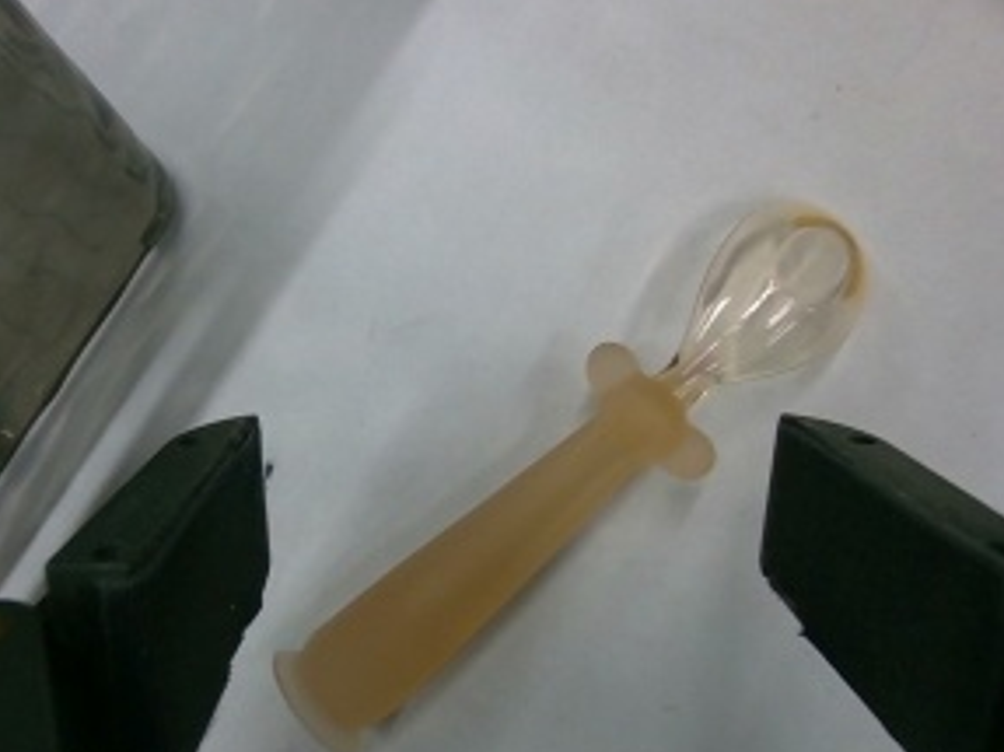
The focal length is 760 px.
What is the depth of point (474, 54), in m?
0.148
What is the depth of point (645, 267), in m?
0.143
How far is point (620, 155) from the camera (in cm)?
14.5
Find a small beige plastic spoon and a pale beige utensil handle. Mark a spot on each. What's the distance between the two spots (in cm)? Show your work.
Small beige plastic spoon: at (785, 278), depth ≈ 14.1 cm
Pale beige utensil handle: at (400, 631), depth ≈ 12.4 cm
Difference in the image plane ≈ 9.3 cm
Depth difference = 14.1 - 12.4 = 1.7 cm
Distance = √(difference in the image plane² + depth difference²) = √(9.3² + 1.7²) = 9.5 cm
